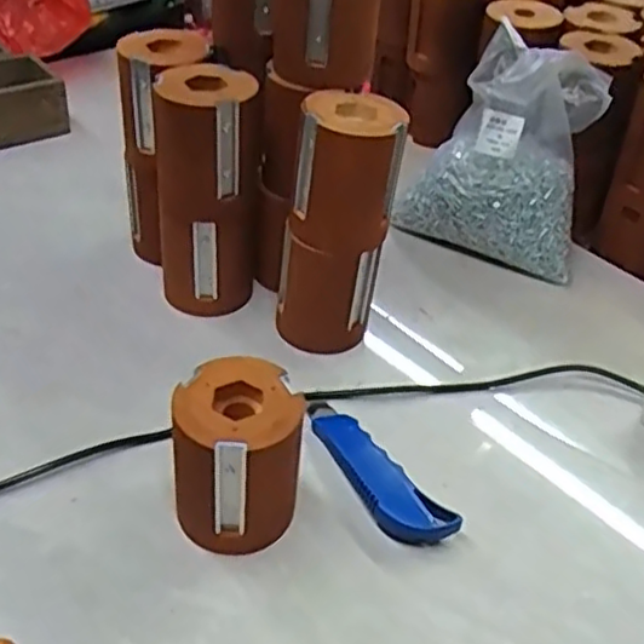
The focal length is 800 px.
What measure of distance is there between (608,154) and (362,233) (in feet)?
1.054

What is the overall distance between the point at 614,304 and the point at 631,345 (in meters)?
0.041

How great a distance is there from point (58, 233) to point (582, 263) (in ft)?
1.695

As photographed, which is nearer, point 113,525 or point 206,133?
point 113,525

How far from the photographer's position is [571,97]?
0.730 metres

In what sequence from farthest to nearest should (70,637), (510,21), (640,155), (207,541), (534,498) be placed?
(510,21) → (640,155) → (534,498) → (207,541) → (70,637)

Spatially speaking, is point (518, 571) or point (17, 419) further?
point (17, 419)

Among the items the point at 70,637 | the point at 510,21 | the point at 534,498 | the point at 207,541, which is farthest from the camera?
the point at 510,21

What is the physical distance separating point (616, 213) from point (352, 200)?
1.051 ft

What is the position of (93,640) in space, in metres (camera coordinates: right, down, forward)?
(-0.131, 0.183, 0.466)

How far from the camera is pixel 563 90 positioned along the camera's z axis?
0.729 meters

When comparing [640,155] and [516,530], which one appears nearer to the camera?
[516,530]

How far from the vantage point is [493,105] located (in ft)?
2.413

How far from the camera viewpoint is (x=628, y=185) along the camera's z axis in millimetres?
740

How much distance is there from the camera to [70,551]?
514mm

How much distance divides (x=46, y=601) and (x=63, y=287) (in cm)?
31.5

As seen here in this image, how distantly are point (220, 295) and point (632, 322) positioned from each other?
383mm

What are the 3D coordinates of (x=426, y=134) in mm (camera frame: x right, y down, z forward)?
(133, -237, 1000)

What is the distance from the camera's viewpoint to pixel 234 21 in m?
0.643

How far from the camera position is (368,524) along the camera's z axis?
535mm

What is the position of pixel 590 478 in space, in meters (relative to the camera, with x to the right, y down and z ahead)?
(0.200, 0.117, 0.595)

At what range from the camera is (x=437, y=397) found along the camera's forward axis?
2.099ft

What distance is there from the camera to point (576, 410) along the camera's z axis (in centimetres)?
64.7
